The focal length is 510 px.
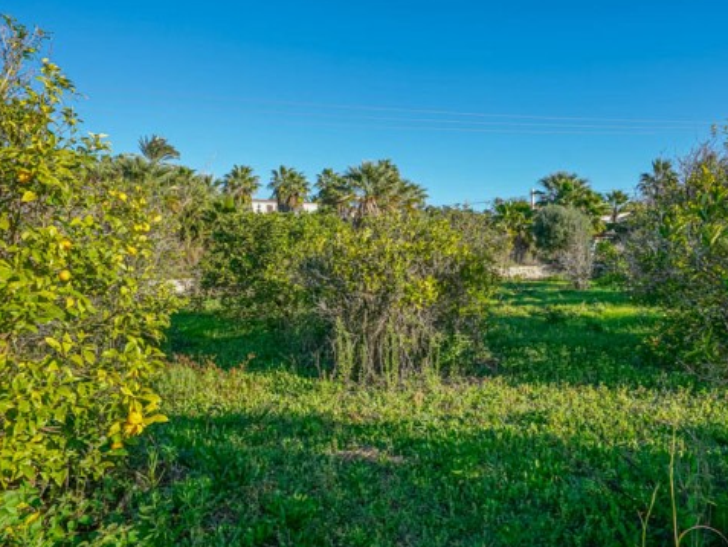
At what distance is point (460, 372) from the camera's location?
24.5ft

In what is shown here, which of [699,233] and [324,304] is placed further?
[324,304]

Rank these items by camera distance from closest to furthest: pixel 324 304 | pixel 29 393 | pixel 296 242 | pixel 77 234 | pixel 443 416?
pixel 29 393 < pixel 77 234 < pixel 443 416 < pixel 324 304 < pixel 296 242

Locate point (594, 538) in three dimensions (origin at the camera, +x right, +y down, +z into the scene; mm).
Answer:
(1476, 1690, 3147)

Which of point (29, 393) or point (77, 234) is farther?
point (77, 234)

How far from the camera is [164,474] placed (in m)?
4.01

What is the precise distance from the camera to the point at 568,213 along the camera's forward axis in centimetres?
2925

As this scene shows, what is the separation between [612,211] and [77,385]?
34969 millimetres

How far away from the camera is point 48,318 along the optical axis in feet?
8.30

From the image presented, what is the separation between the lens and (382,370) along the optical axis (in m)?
7.28

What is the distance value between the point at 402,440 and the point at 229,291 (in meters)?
7.13

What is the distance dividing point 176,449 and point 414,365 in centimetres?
396

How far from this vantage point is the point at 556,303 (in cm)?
1403

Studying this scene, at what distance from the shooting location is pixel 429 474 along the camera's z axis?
4.13 meters

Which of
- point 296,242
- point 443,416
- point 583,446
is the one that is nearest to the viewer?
point 583,446

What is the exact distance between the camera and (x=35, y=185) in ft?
9.58

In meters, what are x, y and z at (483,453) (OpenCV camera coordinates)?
(1.07, 1.60, 4.45)

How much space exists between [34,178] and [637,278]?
7.41 m

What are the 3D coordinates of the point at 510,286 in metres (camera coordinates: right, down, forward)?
(4.96, 0.45, 16.87)

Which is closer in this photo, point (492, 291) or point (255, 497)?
point (255, 497)

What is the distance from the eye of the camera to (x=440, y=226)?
777 cm

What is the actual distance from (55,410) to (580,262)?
18257 millimetres

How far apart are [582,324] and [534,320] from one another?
42.0 inches
